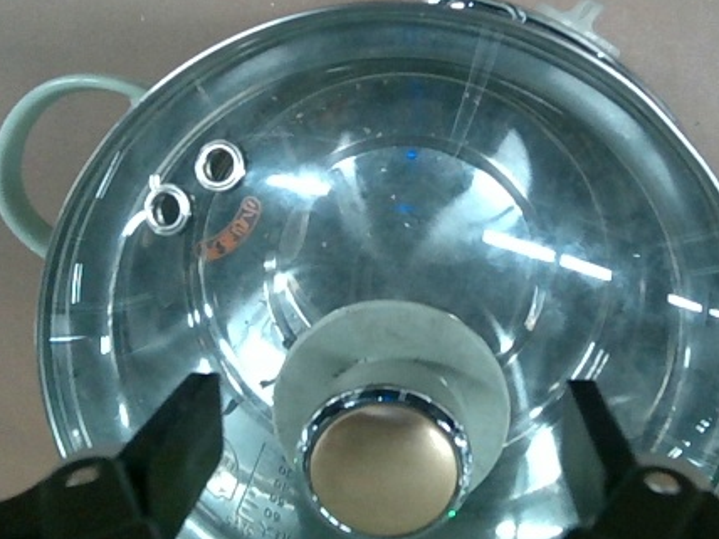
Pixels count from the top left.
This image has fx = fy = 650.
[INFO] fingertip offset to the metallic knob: left 0 cm, down 1 cm, back 1 cm
